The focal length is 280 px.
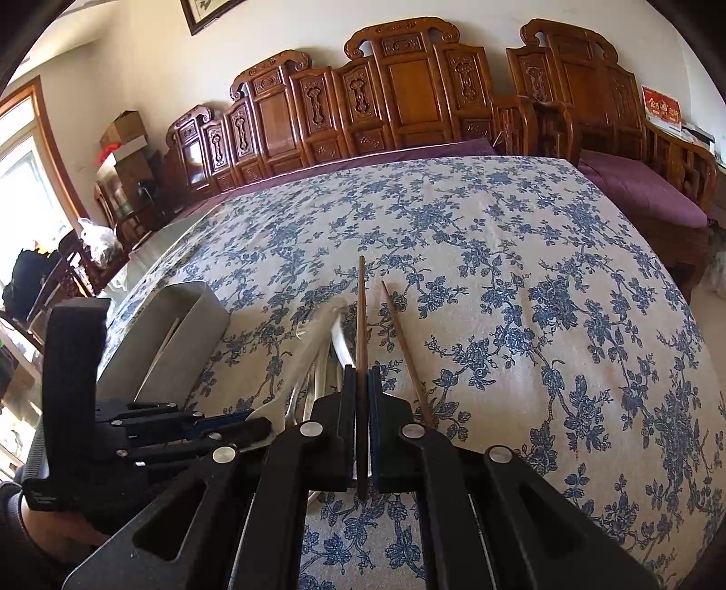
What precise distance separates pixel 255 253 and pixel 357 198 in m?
0.20

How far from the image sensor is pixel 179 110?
48.85 inches

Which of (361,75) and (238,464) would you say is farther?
(361,75)

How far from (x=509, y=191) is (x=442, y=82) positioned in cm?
92.2

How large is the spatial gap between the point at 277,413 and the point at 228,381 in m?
0.08

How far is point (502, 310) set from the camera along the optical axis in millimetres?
222

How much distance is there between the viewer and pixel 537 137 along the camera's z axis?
48.9cm

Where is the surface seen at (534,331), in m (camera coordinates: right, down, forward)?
(0.142, 0.021, 0.197)

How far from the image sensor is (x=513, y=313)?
8.47 inches

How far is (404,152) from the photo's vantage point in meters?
1.02

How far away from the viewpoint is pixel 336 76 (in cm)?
97.7

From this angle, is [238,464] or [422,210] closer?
[238,464]

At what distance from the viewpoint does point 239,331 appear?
292 mm

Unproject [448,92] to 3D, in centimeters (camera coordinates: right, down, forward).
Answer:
(36.8, -91.0, 88.9)

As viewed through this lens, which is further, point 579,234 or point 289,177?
point 289,177

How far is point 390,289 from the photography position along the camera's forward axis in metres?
0.28

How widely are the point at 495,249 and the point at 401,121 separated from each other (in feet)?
3.47

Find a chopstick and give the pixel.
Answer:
[360,318]
